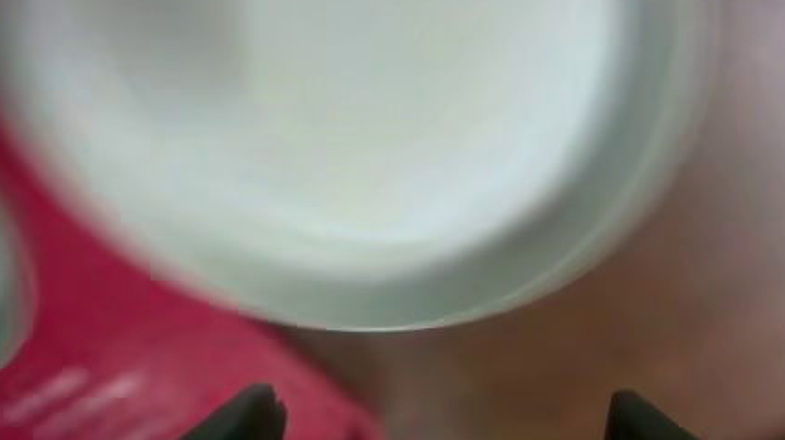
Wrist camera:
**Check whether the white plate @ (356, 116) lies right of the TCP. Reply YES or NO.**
NO

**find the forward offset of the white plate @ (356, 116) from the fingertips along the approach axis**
around 11.4 centimetres

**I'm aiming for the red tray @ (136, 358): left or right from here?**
left

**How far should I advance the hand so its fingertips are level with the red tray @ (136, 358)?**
around 13.4 centimetres

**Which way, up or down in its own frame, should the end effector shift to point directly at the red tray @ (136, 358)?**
down

